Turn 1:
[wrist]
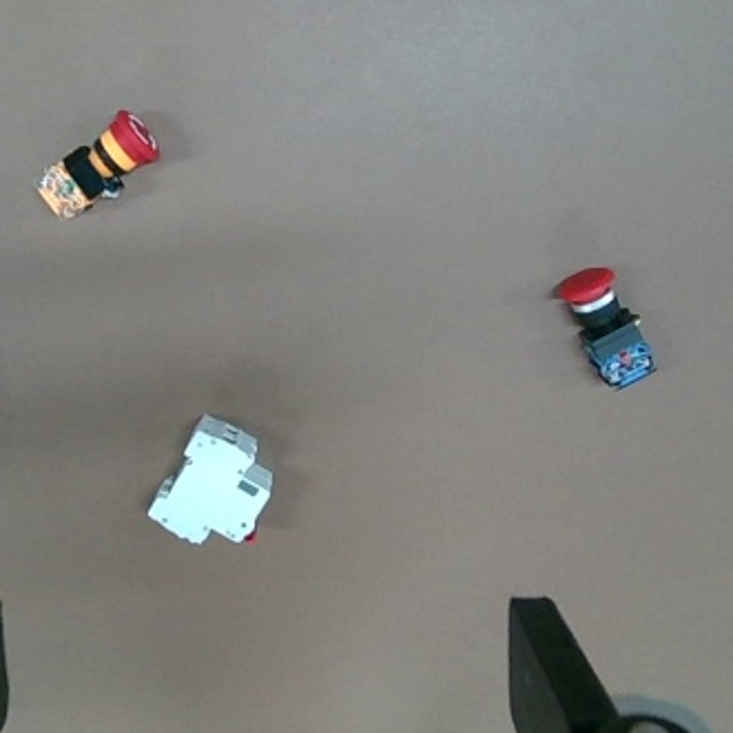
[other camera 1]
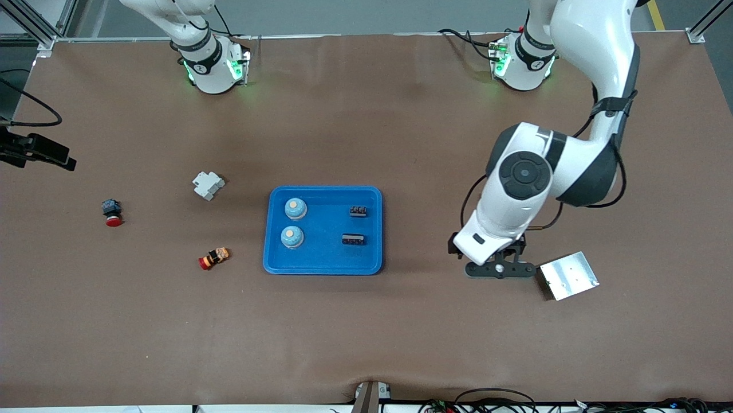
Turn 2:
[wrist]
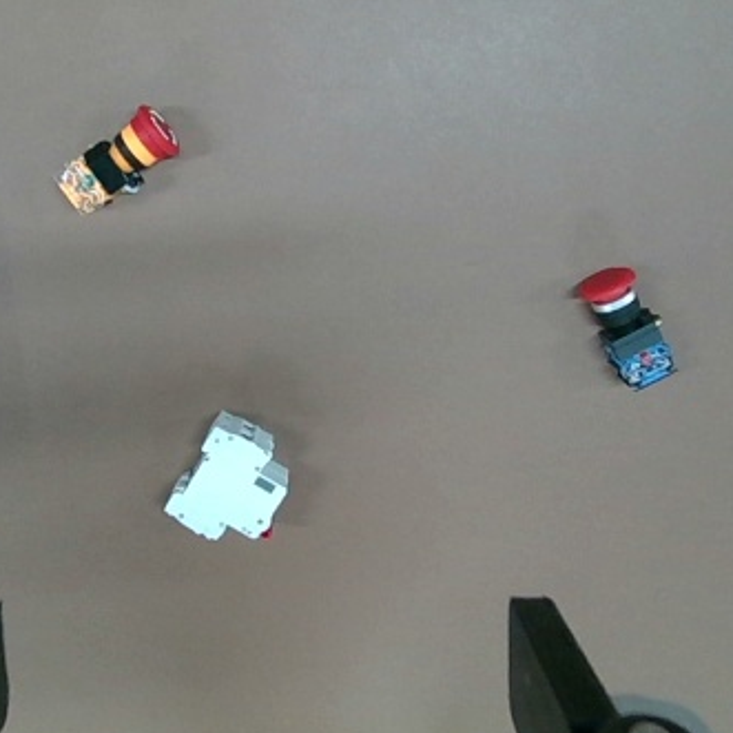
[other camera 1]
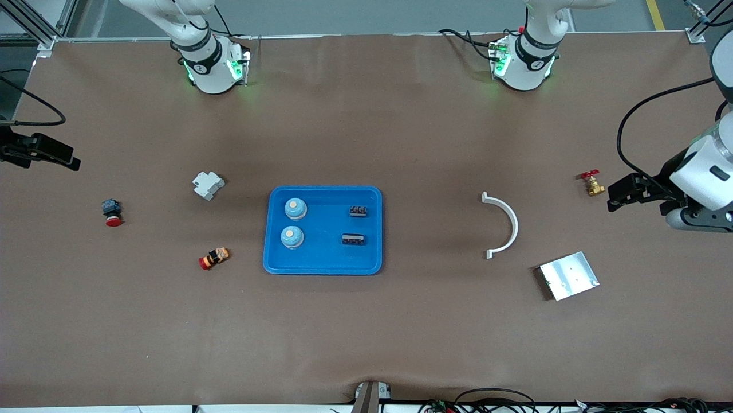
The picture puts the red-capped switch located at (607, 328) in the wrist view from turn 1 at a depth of 57.4 cm.
